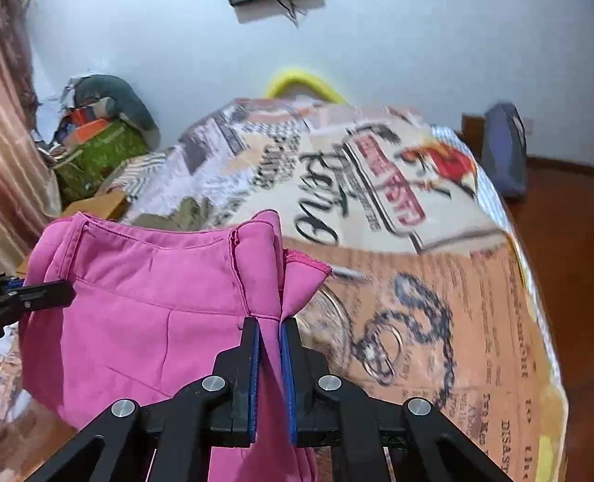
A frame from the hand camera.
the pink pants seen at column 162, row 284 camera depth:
15.9cm
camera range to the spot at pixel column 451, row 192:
35.5cm
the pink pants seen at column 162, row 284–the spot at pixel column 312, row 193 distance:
29.0cm
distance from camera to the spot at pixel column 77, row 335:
15.3cm
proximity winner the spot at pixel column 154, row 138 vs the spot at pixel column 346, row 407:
the spot at pixel column 346, row 407
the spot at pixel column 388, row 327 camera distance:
24.7cm
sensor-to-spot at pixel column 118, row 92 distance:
124.7cm
